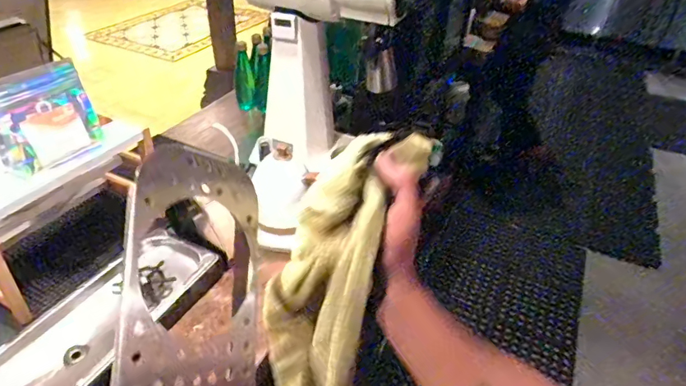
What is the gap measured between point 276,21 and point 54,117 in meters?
0.464

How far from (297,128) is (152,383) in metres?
0.800

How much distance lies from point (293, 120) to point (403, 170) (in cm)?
72.7

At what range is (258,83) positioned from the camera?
4.383ft

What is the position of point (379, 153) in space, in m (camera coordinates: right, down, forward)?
(0.031, -0.033, 0.396)

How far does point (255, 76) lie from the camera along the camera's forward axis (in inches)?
52.39

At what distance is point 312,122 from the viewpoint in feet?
3.504

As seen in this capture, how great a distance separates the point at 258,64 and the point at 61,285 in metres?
0.778

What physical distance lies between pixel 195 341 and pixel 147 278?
14.6 cm

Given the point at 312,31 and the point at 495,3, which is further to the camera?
the point at 495,3

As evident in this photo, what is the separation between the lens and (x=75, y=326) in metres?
0.743

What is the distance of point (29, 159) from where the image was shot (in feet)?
2.291

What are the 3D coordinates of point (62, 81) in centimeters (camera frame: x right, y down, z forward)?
(-45.3, -18.0, 72.9)

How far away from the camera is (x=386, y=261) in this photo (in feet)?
1.296

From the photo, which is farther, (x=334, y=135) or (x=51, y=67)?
(x=334, y=135)

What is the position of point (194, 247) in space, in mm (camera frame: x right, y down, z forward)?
(-283, 104, 876)

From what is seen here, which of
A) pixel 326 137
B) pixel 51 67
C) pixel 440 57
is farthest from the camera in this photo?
pixel 440 57

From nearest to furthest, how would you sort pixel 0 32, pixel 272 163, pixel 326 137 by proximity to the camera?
1. pixel 272 163
2. pixel 326 137
3. pixel 0 32

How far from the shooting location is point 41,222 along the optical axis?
78.0cm

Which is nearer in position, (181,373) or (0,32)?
(181,373)

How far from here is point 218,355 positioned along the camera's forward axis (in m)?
0.387

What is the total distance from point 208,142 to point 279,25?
396 mm

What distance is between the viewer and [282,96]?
106.4 centimetres
